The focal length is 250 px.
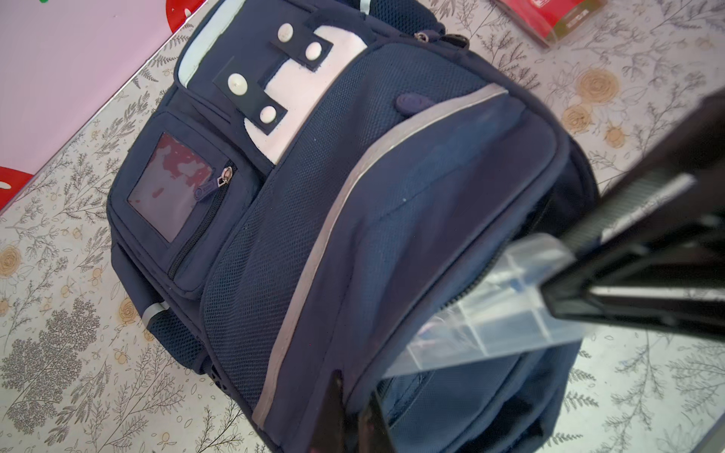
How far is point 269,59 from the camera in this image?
0.691 feet

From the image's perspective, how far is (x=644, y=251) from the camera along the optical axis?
3.04 inches

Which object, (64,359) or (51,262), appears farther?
(51,262)

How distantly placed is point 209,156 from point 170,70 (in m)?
0.248

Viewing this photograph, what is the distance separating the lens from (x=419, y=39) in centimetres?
16.7

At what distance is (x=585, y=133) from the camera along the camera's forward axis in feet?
0.850

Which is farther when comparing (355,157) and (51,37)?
(51,37)

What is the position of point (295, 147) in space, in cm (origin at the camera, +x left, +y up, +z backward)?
(3.9, 5.7, -17.2)

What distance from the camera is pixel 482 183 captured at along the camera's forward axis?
3.58 inches

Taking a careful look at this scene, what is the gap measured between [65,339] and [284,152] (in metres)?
0.373

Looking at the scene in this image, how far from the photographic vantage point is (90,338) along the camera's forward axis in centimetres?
30.5

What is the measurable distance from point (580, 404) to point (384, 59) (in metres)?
0.309

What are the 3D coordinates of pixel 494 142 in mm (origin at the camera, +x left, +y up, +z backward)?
(-58, 37, -104)

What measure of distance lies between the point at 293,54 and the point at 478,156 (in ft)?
0.588

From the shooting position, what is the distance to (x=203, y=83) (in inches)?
8.93

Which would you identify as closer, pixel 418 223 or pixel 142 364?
pixel 418 223

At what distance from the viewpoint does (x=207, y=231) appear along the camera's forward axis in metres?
0.197

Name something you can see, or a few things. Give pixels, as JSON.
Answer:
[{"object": "clear plastic box", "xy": [490, 313]}]
